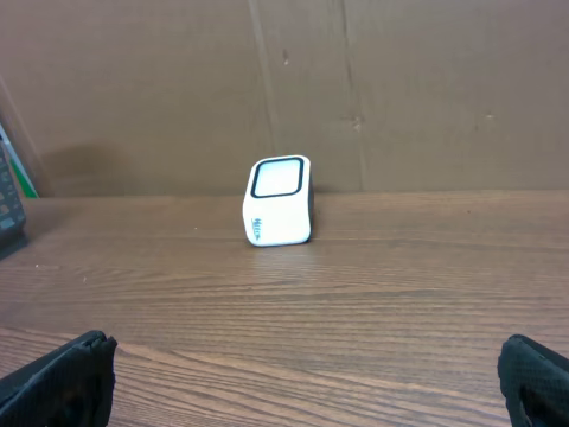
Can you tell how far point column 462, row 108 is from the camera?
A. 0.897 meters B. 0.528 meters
B.
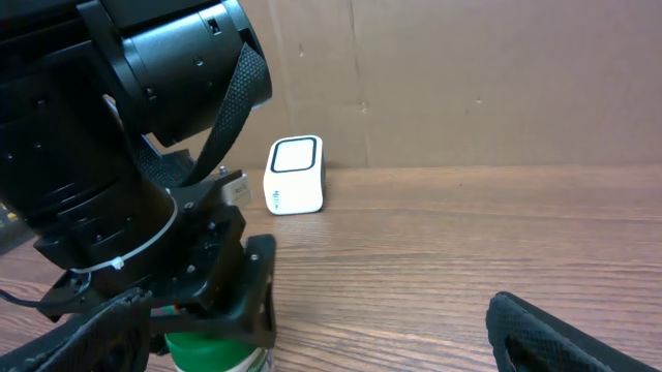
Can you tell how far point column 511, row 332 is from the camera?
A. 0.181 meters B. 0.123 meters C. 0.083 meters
C.
